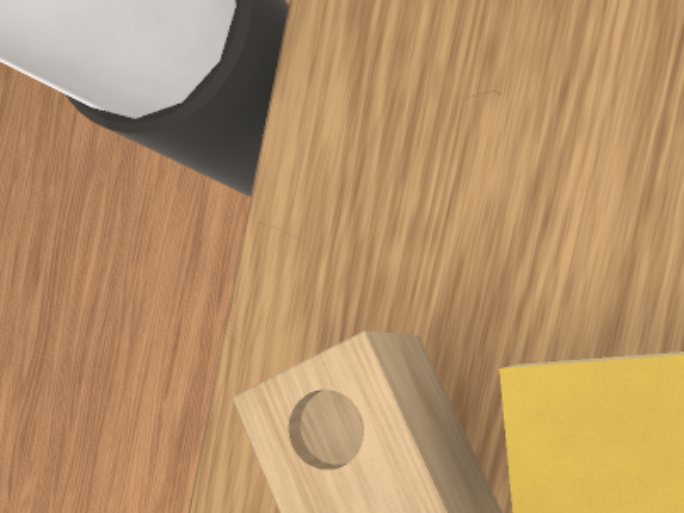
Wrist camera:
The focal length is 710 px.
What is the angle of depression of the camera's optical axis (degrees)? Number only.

71

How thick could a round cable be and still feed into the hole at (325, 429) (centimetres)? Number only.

2.1

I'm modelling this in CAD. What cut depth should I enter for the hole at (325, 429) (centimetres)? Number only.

0.9

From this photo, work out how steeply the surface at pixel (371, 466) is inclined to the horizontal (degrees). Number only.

0

